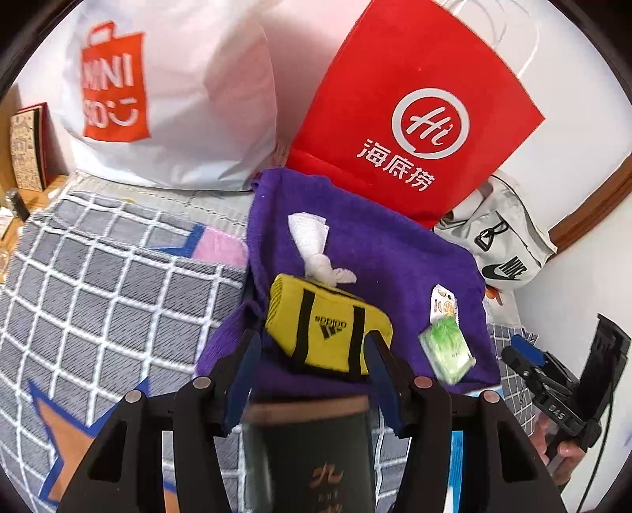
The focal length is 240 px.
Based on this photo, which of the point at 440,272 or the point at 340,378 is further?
the point at 440,272

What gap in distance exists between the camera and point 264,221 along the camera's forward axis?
0.674ft

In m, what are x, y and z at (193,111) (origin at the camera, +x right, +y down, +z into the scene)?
(-0.081, -0.111, 0.123)

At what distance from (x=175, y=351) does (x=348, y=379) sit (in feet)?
0.442

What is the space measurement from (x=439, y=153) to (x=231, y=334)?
10.50 inches

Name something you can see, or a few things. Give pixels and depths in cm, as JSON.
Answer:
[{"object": "knotted white cloth", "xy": [316, 245], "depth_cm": 22.9}, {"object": "purple towel", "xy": [399, 257], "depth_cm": 30.5}, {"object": "yellow pouch", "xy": [328, 328], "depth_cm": 18.7}, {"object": "white plastic bag", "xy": [170, 91], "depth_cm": 10.1}, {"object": "fruit-print sachet", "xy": [444, 306], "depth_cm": 29.7}, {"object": "dark box", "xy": [312, 454], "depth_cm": 11.1}]

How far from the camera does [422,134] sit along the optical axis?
202mm

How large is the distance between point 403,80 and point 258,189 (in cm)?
17.6

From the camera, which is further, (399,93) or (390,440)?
(390,440)

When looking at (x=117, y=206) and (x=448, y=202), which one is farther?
(x=448, y=202)

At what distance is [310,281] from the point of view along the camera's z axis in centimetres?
20.8

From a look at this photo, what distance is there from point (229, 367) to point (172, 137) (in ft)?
0.549

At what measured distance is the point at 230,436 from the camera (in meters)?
0.145

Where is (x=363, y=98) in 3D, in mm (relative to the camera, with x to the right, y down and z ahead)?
(49, -167, 182)

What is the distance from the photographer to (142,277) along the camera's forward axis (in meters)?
0.169

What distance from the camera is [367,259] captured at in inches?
10.99

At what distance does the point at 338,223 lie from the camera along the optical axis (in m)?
0.277

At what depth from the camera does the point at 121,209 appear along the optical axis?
17.8 centimetres
